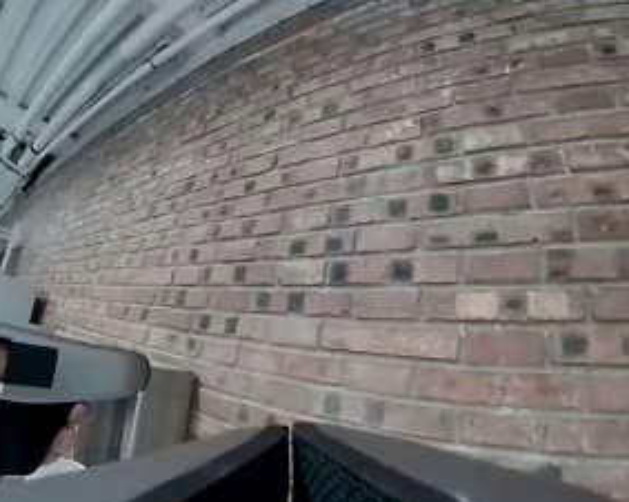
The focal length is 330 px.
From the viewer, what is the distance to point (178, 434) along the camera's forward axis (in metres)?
0.630

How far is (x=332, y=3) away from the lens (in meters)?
0.972

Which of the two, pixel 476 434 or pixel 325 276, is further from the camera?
pixel 325 276

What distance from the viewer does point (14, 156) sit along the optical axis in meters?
2.091

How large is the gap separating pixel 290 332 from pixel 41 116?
216.5 cm

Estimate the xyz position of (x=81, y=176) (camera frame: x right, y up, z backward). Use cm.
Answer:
(-137.0, 45.4, -171.0)

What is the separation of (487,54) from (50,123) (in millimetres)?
2317

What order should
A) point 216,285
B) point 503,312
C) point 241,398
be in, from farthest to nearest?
point 216,285 > point 241,398 > point 503,312

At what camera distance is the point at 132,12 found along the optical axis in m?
1.121

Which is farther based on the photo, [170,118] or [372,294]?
[170,118]

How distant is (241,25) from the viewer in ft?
3.719

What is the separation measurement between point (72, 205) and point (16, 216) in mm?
1973

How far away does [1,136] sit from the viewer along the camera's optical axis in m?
2.321

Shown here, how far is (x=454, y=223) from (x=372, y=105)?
0.347 m

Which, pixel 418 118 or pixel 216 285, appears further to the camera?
pixel 216 285

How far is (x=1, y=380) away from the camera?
10.5cm

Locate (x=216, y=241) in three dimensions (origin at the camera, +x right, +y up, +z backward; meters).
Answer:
(-0.244, 0.026, -0.820)

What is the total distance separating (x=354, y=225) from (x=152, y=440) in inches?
23.01

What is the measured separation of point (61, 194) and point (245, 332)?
6.535ft

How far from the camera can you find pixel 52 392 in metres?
0.120

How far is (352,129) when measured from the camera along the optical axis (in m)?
0.721

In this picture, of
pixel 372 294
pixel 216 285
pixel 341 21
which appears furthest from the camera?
pixel 341 21

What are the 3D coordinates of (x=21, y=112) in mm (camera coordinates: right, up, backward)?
(-2343, 1158, -2060)
